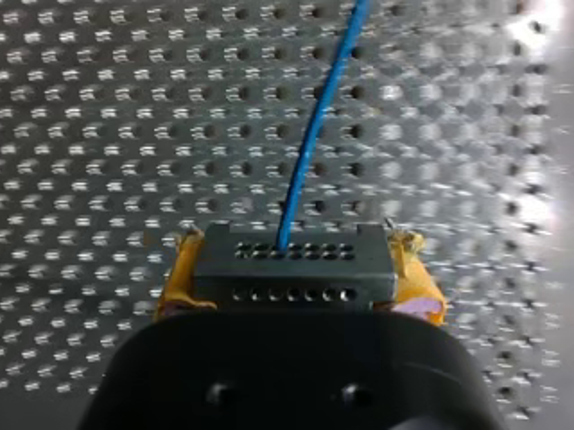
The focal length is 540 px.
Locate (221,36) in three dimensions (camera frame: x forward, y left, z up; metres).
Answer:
(0.289, 0.034, 0.094)

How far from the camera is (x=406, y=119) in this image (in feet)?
0.94

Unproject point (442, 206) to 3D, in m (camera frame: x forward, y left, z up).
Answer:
(0.292, -0.084, 0.004)

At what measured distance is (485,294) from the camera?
0.30m

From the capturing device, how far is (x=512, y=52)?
0.902 feet

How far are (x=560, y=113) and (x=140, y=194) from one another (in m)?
0.23

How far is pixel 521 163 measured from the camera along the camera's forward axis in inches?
11.17

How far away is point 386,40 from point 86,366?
24.9 centimetres

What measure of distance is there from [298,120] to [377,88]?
4.5cm

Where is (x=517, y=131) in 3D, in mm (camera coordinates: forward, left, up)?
(281, -120, 43)

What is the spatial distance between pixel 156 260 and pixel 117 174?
0.173 feet

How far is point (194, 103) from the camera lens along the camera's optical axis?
0.29 metres

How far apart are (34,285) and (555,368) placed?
29.9 centimetres

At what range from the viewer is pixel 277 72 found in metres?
0.29

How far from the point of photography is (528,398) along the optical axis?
0.30 meters

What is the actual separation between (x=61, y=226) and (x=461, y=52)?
0.24 metres

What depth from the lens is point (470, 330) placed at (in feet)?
0.98

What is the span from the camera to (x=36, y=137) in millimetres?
305
